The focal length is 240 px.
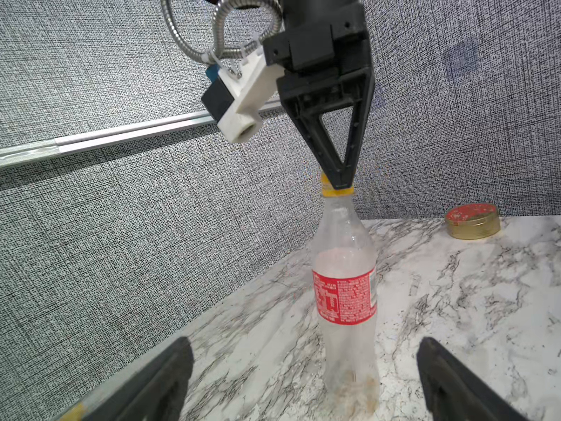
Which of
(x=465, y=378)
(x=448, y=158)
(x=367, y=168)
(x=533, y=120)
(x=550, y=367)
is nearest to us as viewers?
(x=465, y=378)

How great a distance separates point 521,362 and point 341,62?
0.333m

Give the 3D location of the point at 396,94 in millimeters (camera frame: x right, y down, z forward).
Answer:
(320, -299, 624)

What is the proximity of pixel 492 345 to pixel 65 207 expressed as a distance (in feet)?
2.639

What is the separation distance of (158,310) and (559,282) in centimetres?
80.7

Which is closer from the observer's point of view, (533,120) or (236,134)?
(236,134)

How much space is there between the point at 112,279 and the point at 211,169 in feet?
1.167

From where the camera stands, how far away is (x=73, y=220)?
579 millimetres

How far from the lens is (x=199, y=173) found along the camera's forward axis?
2.316 ft

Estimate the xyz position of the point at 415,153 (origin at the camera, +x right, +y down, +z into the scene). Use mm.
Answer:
(387, -151, 641)

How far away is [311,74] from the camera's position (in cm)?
15.8

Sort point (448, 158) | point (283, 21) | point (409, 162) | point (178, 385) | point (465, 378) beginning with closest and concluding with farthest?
point (465, 378)
point (178, 385)
point (283, 21)
point (448, 158)
point (409, 162)

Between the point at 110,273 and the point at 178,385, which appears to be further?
the point at 110,273

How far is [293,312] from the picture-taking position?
48.3cm

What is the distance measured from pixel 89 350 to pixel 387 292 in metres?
0.676

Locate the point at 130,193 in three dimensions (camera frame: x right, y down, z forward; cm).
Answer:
(-36.8, -3.9, 62.7)

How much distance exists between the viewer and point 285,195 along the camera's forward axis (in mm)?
825

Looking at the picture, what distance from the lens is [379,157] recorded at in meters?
0.733

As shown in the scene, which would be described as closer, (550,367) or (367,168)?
(550,367)

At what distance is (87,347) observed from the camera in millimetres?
583

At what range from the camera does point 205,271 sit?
27.81 inches

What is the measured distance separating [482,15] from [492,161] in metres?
0.285

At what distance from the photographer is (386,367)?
28.6 centimetres
